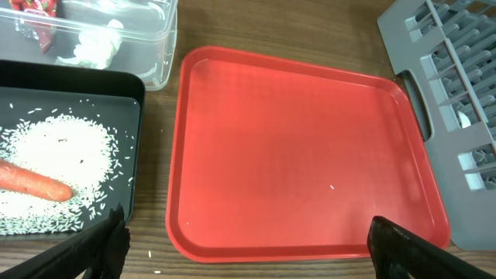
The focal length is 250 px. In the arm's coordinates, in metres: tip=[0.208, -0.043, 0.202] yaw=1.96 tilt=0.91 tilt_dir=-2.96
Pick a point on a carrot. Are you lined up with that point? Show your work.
Carrot: pixel (21, 180)
Going straight down, the gripper lands at: (197, 245)
Gap right in the picture ≈ -0.179 m
Gap up in the picture ≈ 0.055 m
Picture right, in the arm's axes = (cos(yaw), sin(yaw)) = (cos(1.96), sin(1.96)) = (-0.379, 0.925)
Picture up, in the arm's axes = (-sin(yaw), cos(yaw)) = (-0.925, -0.379)
Move = gap right * picture right + gap up * picture up = -0.179 * (-0.379, 0.925) + 0.055 * (-0.925, -0.379) = (0.017, -0.186) m
New position = tip + move = (0.208, -0.043) + (0.017, -0.186) = (0.225, -0.229) m
Length of the move = sqrt(0.017^2 + (-0.186)^2) = 0.187 m
Lined up (within 0.02 m)? 0.187 >= 0.02, so no
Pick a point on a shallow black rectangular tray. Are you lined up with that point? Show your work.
Shallow black rectangular tray: pixel (40, 85)
Going straight down, the gripper lands at: (197, 245)
Gap right in the picture ≈ -0.203 m
Gap up in the picture ≈ 0.172 m
Picture right, in the arm's axes = (cos(yaw), sin(yaw)) = (cos(1.96), sin(1.96)) = (-0.379, 0.925)
Picture up, in the arm's axes = (-sin(yaw), cos(yaw)) = (-0.925, -0.379)
Move = gap right * picture right + gap up * picture up = -0.203 * (-0.379, 0.925) + 0.172 * (-0.925, -0.379) = (-0.082, -0.253) m
New position = tip + move = (0.208, -0.043) + (-0.082, -0.253) = (0.126, -0.296) m
Length of the move = sqrt((-0.082)^2 + (-0.253)^2) = 0.266 m
Lined up (within 0.02 m)? 0.266 >= 0.02, so no
